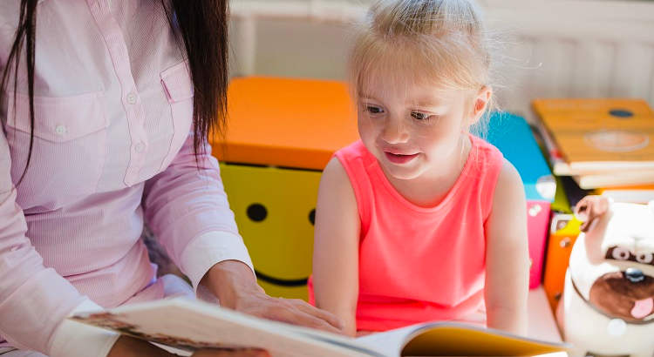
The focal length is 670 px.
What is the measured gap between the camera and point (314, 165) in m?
1.25

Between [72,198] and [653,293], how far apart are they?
90cm

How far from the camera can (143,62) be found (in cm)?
81

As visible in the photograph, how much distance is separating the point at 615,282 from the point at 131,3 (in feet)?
2.80

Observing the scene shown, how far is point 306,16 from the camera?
1.60 m

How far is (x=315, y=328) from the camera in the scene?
721 mm

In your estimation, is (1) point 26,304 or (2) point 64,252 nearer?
(1) point 26,304

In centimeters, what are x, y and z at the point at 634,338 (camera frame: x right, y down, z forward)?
(51, 27, 112)

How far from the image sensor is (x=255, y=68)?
1752 millimetres

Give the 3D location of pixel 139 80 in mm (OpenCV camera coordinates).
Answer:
(-226, -118, 808)

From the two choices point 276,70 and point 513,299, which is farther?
point 276,70

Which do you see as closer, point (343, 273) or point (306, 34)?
point (343, 273)

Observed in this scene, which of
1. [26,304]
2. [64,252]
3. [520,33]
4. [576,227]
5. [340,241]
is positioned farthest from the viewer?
[520,33]

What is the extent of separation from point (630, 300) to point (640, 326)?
56 mm

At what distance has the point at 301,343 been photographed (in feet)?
1.72

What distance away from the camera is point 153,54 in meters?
0.82

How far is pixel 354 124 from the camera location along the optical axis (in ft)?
4.43

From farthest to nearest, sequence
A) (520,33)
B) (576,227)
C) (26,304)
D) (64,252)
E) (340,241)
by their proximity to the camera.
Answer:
(520,33) → (576,227) → (340,241) → (64,252) → (26,304)

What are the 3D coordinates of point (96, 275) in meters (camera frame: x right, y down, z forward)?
(-0.29, 0.12, 0.85)

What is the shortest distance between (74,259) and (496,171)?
582mm

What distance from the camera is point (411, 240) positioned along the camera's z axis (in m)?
1.00

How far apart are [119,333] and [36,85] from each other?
28cm

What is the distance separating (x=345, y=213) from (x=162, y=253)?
0.40 meters
